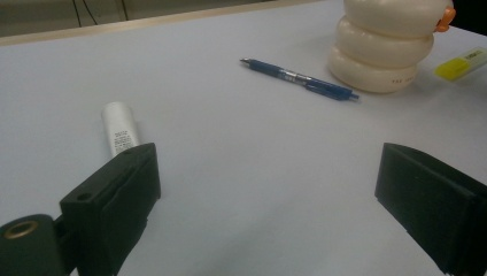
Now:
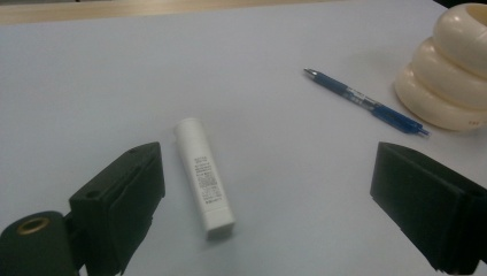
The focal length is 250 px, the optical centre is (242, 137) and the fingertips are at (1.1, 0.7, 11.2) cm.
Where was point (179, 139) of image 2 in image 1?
[105, 120]
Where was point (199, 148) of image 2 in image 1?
[121, 125]
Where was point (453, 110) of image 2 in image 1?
[380, 74]
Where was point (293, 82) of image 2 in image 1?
[231, 72]
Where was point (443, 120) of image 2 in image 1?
[372, 83]
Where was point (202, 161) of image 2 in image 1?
[122, 135]
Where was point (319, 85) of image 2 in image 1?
[256, 71]
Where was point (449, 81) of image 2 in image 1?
[366, 46]
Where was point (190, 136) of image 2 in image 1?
[113, 116]
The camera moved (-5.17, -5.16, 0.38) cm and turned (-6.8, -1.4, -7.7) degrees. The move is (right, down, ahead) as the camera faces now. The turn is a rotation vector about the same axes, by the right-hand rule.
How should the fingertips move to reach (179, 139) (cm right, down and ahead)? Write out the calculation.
In image 1: (105, 120)
Lens distortion: small
Corrected for the turn = (105, 120) rotated by (6.8, 1.4, 7.7) degrees = (116, 72)
Parallax in y = 72 - 139 = -67 px
Pixels from centre = 72 - 137 = -65 px
Depth = (focal length * move down - pixels from centre * move ahead) / parallax = (250 * (-5.16) - (-65) * 0.38) / (-67) = (-1290 - (-24.7)) / (-67) = -1265.3 / (-67) = 18.9 cm
Right of the camera = (x - centre x) * depth / focal length = (179 - 242) * 18.9 / 250 = -4.8 cm
Down from the camera = (y - centre y) * depth / focal length = (139 - 137) * 18.9 / 250 = 0.2 cm
Offset = (right, down, depth) - fingertips = (-4.8, 0.2, 18.9) - (1.1, 0.7, 11.2) = (-5.9, -0.5, 7.7) cm
Would the fingertips close on that exact spot? no
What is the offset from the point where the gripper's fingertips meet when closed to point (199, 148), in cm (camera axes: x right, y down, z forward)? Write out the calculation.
In image 1: (121, 125)
Lens distortion: small
Corrected for the turn = (121, 125) rotated by (6.8, 1.4, 7.7) degrees = (131, 79)
Parallax in y = 79 - 148 = -69 px
Pixels from centre = 79 - 137 = -58 px
Depth = (focal length * move down - pixels from centre * move ahead) / parallax = (250 * (-5.16) - (-58) * 0.38) / (-69) = (-1290 - (-22.04)) / (-69) = -1267.96 / (-69) = 18.4 cm
Right of the camera = (x - centre x) * depth / focal length = (199 - 242) * 18.4 / 250 = -3.2 cm
Down from the camera = (y - centre y) * depth / focal length = (148 - 137) * 18.4 / 250 = 0.8 cm
Offset = (right, down, depth) - fingertips = (-3.2, 0.8, 18.4) - (1.1, 0.7, 11.2) = (-4.3, 0.1, 7.2) cm
Would the fingertips close on that exact spot? no
